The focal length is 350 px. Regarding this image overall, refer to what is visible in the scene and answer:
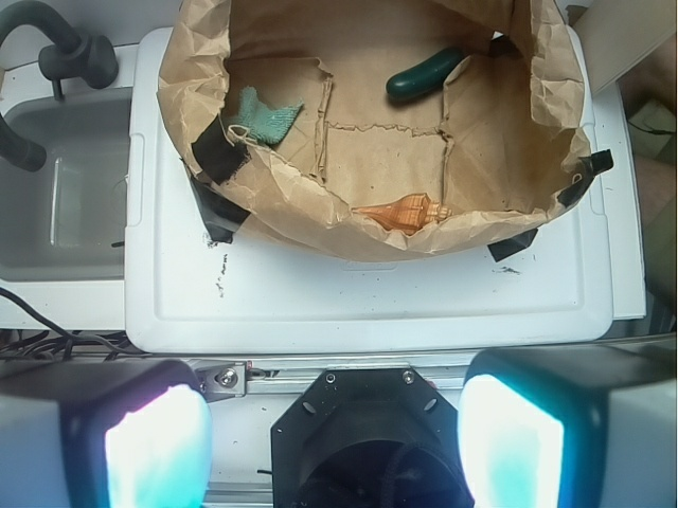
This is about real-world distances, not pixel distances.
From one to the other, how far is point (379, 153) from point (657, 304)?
27.7 centimetres

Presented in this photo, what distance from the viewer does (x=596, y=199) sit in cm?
28.4

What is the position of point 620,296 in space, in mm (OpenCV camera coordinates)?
(253, 32, 277)

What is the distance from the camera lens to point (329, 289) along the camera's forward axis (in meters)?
0.283

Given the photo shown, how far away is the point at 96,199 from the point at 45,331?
0.125 meters

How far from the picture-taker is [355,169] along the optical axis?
0.965 ft

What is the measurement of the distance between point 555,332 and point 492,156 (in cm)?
15.6

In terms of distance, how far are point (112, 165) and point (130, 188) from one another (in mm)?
30

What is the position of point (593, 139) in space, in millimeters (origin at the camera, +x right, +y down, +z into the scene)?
(240, -106, 289)

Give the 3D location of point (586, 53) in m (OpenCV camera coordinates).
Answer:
(0.244, -0.190, 0.293)

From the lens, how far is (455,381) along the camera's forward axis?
0.275m

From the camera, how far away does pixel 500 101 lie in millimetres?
291

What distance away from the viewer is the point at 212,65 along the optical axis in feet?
0.635

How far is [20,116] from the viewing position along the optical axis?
0.308 m

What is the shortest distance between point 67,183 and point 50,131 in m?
0.057

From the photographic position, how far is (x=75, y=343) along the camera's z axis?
0.945 ft

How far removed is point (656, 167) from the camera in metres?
0.286

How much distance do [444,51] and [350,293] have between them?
220 millimetres
